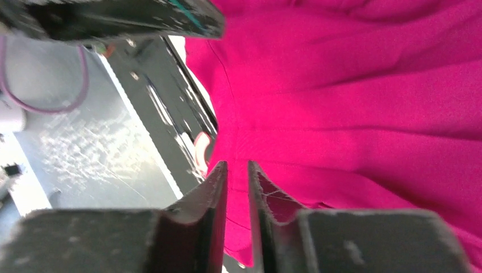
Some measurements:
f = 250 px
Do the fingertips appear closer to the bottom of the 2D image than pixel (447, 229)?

No.

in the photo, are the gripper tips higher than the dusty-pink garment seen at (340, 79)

No.

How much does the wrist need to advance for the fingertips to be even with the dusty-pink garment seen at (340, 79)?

Around 14 centimetres.

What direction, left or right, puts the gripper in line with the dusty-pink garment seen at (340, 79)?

Right.

